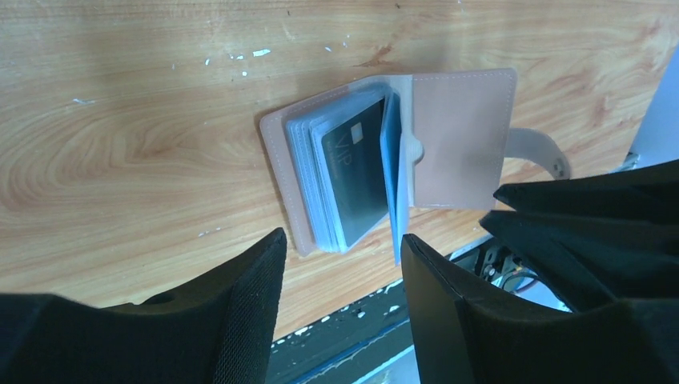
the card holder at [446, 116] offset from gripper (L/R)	Right: 0.062 metres.
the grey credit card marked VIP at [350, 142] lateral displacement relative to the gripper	Right: 0.002 metres.
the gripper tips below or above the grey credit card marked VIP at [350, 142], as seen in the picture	Below.
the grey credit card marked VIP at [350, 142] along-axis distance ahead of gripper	0.071 metres.
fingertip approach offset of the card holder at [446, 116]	0.097 metres.
